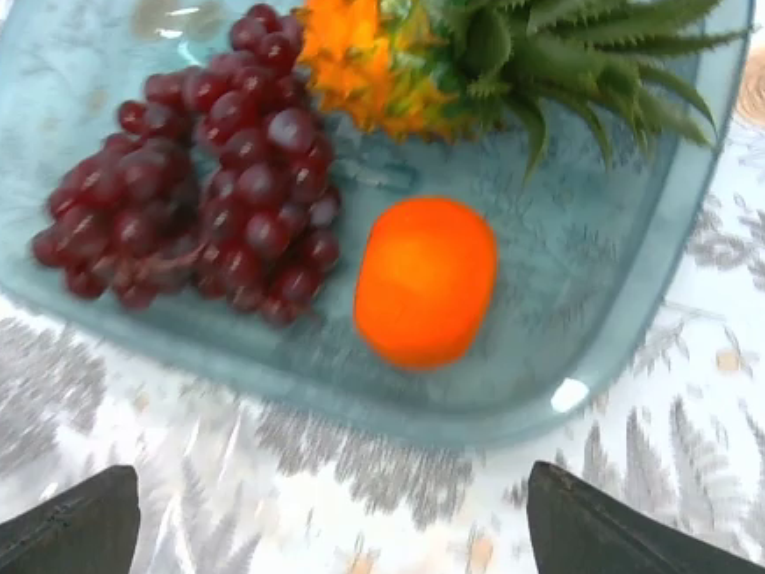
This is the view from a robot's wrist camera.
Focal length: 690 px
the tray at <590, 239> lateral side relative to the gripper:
Right
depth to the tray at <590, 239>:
33.0 cm
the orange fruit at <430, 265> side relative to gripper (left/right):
Right
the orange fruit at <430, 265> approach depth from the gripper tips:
13.6 cm
